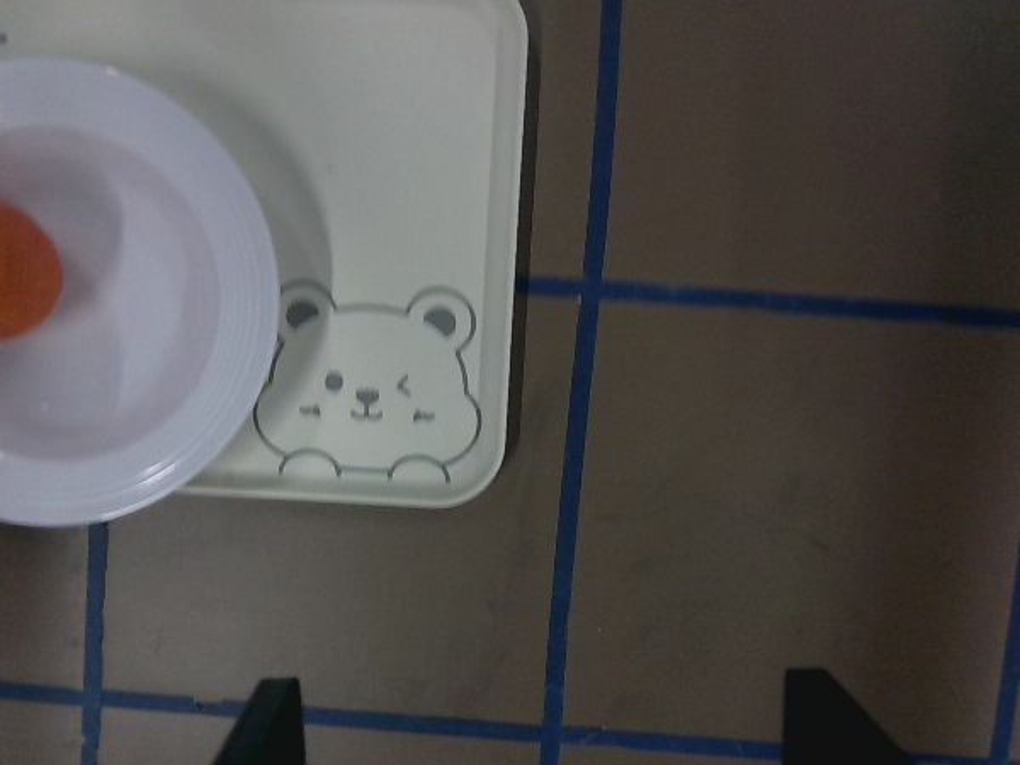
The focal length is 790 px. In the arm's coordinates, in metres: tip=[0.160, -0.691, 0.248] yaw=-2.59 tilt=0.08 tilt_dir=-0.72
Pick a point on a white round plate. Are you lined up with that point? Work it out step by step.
White round plate: at (70, 424)
Where the gripper would land: (517, 515)
Error right in the image ≈ -0.230 m
Error up in the image ≈ 0.051 m
Image right, in the arm's axes = (cos(yaw), sin(yaw)) = (cos(-2.59), sin(-2.59)) = (-0.852, -0.524)
Image up, in the arm's axes = (-sin(yaw), cos(yaw)) = (0.524, -0.852)
Move = error right * image right + error up * image up = -0.230 * (-0.852, -0.524) + 0.051 * (0.524, -0.852) = (0.223, 0.077) m
New position = tip + move = (0.160, -0.691) + (0.223, 0.077) = (0.383, -0.614) m
Length of the move = sqrt(0.223^2 + 0.077^2) = 0.236 m
Lined up (within 0.02 m)? 0.236 >= 0.02, so no
